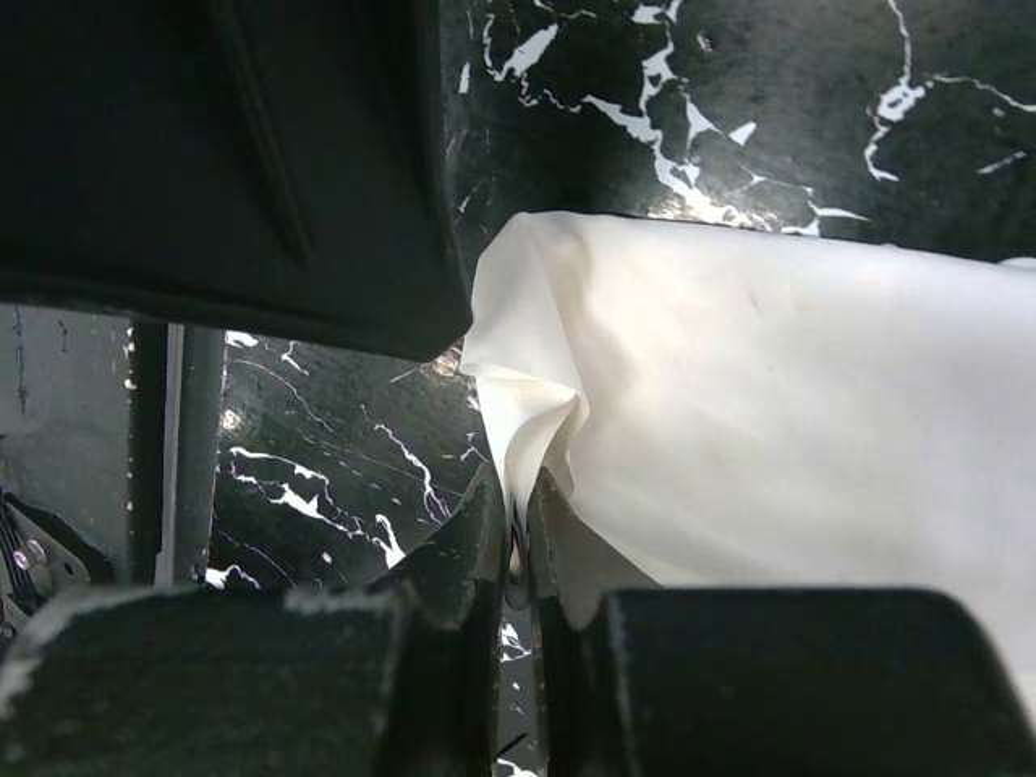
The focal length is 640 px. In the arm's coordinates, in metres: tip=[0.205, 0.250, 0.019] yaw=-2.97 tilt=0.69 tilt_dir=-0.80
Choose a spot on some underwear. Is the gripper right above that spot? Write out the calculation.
Underwear: at (779, 421)
Spot straight below the gripper: (538, 458)
Offset right in the picture ≈ 0.055 m
Offset up in the picture ≈ 0.019 m
Picture right, in the arm's axes = (cos(yaw), sin(yaw)) = (cos(-2.97), sin(-2.97)) = (-0.985, -0.171)
Picture up, in the arm's axes = (-sin(yaw), cos(yaw)) = (0.171, -0.985)
Move = offset right · picture right + offset up · picture up = 0.055 · (-0.985, -0.171) + 0.019 · (0.171, -0.985) = (-0.051, -0.028) m
New position = tip + move = (0.205, 0.250) + (-0.051, -0.028) = (0.154, 0.222) m
Distance to move = √((-0.051)² + (-0.028)²) = 0.058 m
Lined up (within 0.02 m)? 0.058 ≥ 0.02, so no
